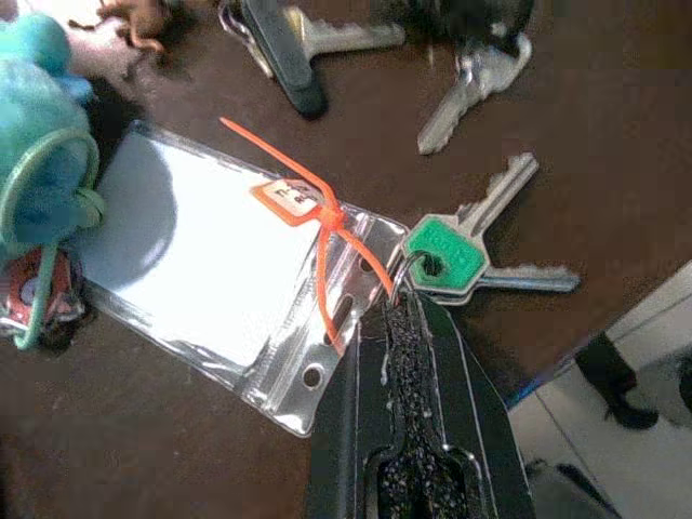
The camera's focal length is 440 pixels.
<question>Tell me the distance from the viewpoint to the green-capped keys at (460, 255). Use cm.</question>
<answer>about 11.6 cm</answer>
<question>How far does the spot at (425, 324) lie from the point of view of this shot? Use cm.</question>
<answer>about 9.1 cm</answer>
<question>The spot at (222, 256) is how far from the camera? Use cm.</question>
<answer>about 13.4 cm</answer>
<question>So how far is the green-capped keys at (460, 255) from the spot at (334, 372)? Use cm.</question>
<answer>about 5.1 cm</answer>
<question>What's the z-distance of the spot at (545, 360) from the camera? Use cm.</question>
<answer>about 11.4 cm</answer>
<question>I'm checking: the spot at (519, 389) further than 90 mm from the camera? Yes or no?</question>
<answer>yes</answer>
